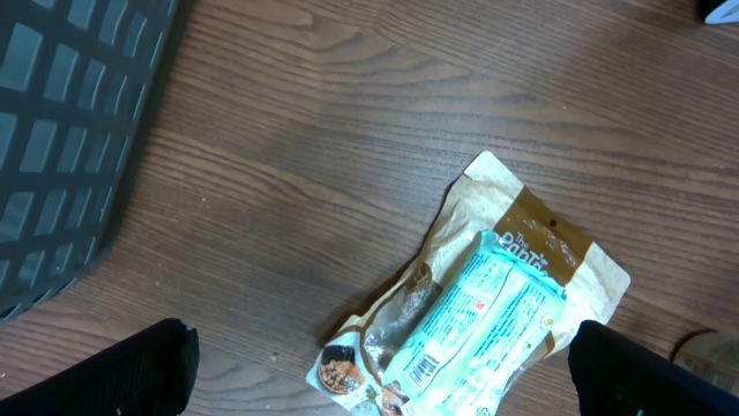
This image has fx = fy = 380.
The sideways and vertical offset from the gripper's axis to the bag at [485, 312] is 78 millimeters to the right and 102 millimeters down.
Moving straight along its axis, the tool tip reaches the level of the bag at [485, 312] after 126 millimeters.
